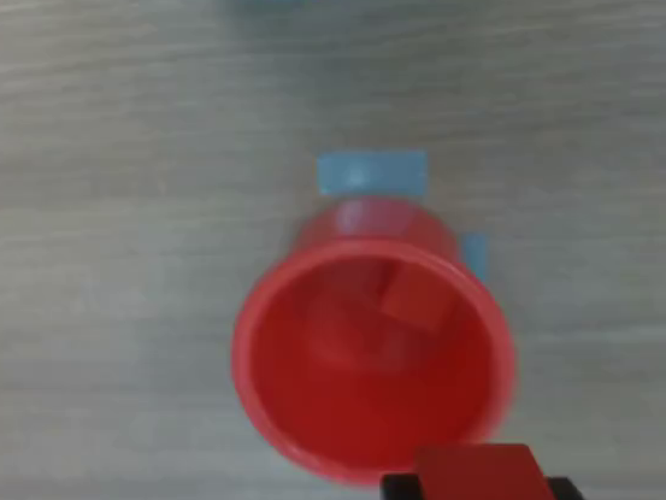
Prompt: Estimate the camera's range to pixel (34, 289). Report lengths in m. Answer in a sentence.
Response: Relative to the camera, pixel (34, 289) sits at a depth of 0.333 m.

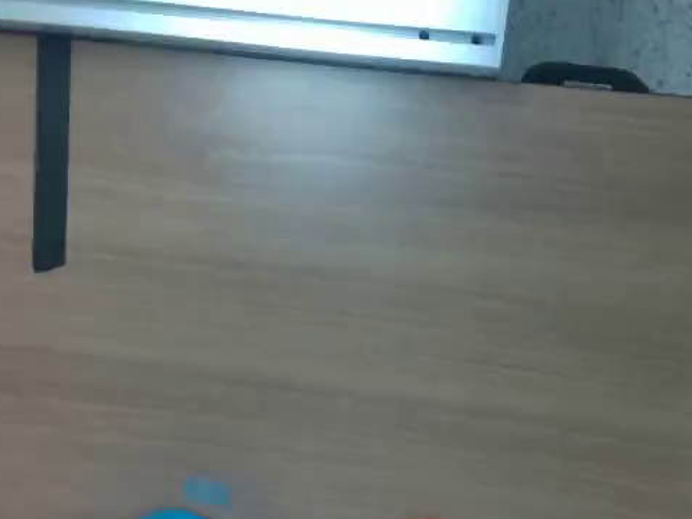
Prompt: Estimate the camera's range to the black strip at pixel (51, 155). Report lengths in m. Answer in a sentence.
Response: Relative to the camera, the black strip at pixel (51, 155) sits at a depth of 0.602 m.

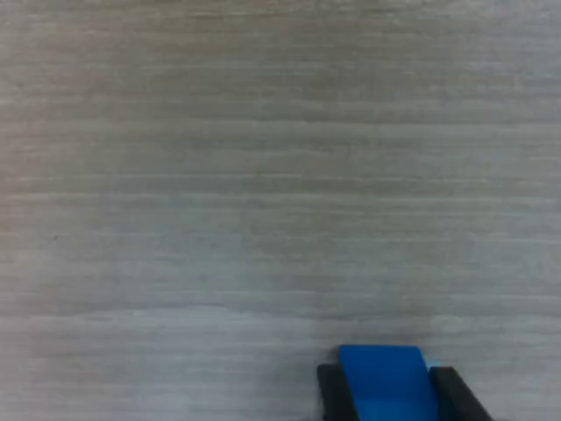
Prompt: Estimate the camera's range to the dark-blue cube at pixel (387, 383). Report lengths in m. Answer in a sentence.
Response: Relative to the camera, the dark-blue cube at pixel (387, 383) sits at a depth of 0.153 m.

